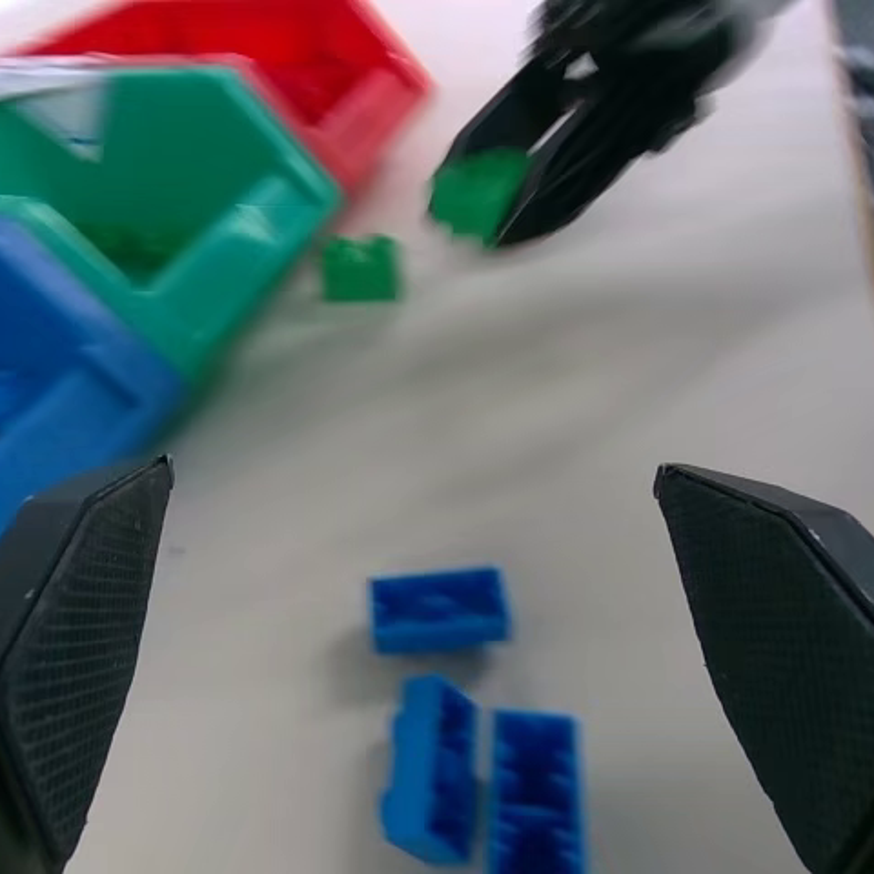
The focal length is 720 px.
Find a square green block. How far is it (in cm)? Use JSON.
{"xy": [359, 268], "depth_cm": 27.8}
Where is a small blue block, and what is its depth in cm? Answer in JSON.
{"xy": [538, 820], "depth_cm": 12.6}
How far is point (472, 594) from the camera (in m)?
0.17
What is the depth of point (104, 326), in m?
0.20
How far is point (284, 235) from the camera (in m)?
0.27
